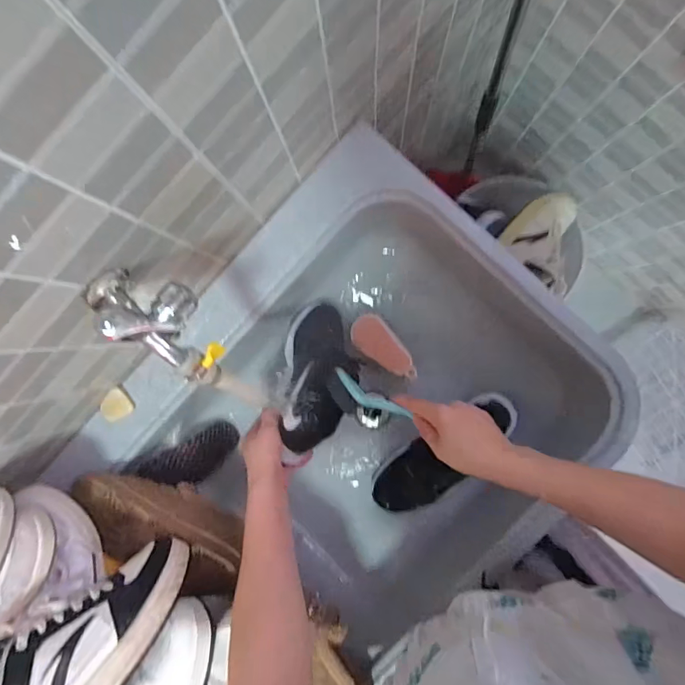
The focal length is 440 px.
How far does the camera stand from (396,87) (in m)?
0.615

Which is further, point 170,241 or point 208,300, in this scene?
point 208,300

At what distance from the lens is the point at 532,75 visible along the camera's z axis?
877 mm

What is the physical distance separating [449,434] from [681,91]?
26.05 inches

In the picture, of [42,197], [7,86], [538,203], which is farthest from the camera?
[538,203]

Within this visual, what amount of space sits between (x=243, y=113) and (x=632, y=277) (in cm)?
115.0

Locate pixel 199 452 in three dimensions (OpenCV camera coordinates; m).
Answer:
(-0.228, 0.175, 0.703)

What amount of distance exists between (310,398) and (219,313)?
16.9cm

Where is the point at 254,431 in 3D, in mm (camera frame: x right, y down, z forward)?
(-117, 118, 588)

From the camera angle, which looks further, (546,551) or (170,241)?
(546,551)

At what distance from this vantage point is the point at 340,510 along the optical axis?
0.776 m

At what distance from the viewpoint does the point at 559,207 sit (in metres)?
0.873

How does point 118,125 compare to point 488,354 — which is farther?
point 488,354

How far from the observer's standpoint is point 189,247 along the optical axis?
48.2cm

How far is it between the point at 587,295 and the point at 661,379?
0.295m

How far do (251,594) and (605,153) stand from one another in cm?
100.8

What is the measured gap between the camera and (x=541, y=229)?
86.5 cm

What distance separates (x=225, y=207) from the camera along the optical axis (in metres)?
0.482

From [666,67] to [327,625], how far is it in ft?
3.066

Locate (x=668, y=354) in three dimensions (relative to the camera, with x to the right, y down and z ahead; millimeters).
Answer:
(866, 33, 1176)

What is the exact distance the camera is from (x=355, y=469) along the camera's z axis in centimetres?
78.5

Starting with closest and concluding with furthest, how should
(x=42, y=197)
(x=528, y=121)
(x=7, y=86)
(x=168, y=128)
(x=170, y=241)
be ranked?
1. (x=7, y=86)
2. (x=42, y=197)
3. (x=168, y=128)
4. (x=170, y=241)
5. (x=528, y=121)

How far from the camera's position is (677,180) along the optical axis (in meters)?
0.812
